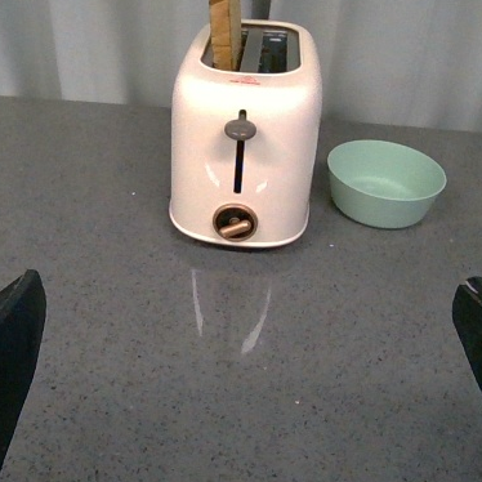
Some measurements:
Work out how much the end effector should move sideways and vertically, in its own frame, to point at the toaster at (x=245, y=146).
Right 2.9 cm / down 11.0 cm.
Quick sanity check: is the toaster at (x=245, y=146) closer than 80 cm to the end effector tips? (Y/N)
Y.
